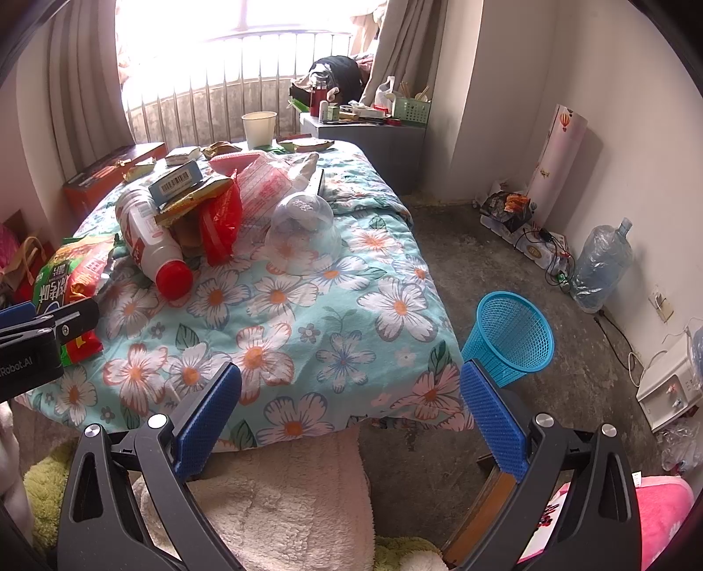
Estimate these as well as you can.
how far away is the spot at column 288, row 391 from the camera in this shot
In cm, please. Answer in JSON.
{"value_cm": 20.1}

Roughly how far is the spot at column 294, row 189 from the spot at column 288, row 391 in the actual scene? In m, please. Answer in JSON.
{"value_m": 0.222}

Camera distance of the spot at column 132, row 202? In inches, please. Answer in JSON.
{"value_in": 10.0}

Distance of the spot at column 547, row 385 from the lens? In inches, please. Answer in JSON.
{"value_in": 27.7}

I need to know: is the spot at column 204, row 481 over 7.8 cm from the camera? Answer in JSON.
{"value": true}

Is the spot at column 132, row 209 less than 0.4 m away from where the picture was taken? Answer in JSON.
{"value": true}

